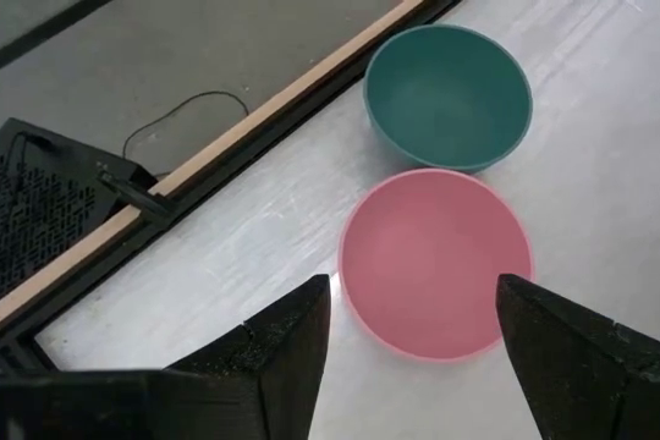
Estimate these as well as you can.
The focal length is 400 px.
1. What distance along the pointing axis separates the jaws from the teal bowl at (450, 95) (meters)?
0.332
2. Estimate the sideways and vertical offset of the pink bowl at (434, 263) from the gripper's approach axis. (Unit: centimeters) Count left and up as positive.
-4.0, -10.2
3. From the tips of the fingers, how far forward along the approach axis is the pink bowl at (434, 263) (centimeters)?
23.3
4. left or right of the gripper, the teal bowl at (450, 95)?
right
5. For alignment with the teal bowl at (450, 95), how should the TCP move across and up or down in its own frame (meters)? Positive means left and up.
-0.062, 0.041
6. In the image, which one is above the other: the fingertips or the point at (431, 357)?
the fingertips
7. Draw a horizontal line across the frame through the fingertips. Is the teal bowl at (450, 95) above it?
yes
